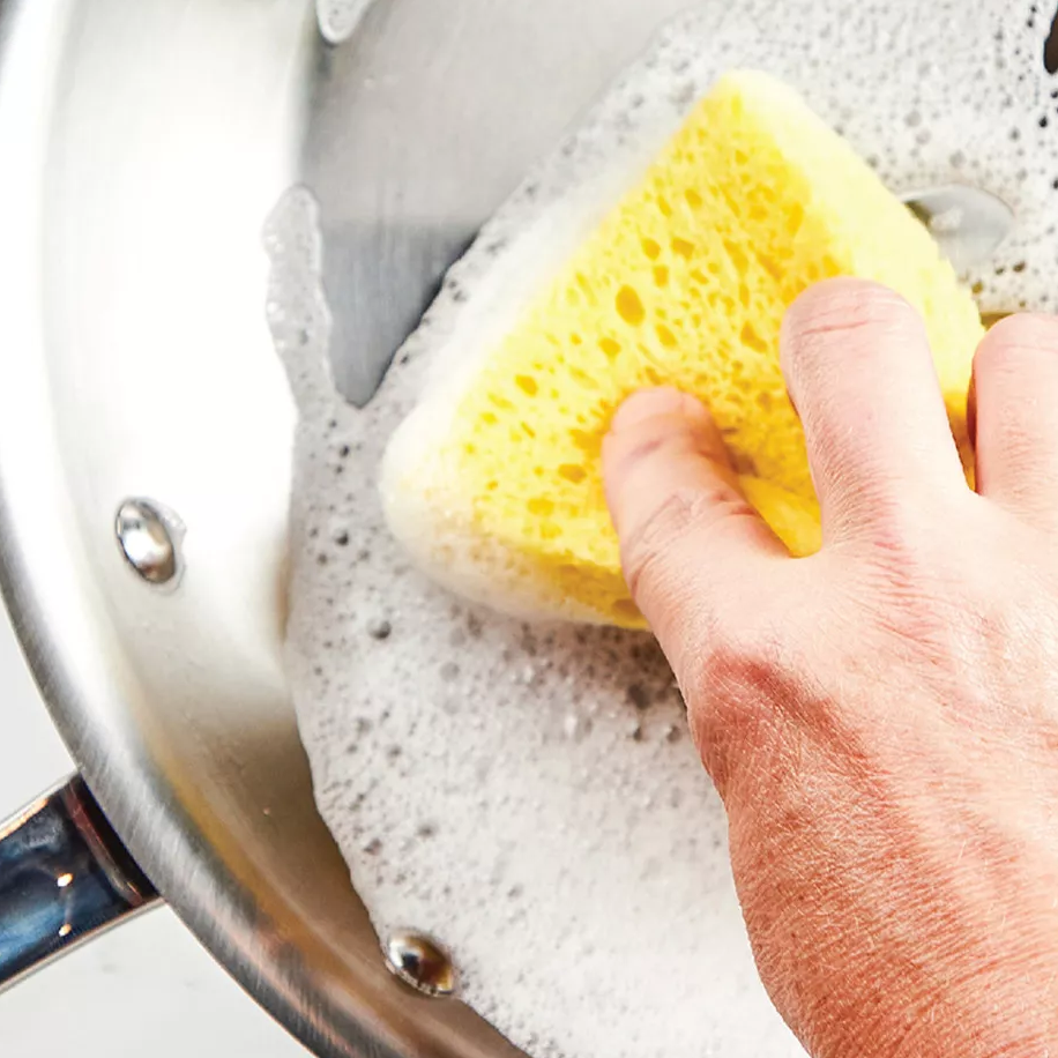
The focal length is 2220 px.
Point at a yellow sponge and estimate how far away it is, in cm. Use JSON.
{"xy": [656, 328], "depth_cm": 33.6}
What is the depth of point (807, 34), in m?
0.38
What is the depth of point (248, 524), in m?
0.36
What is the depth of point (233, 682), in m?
0.35
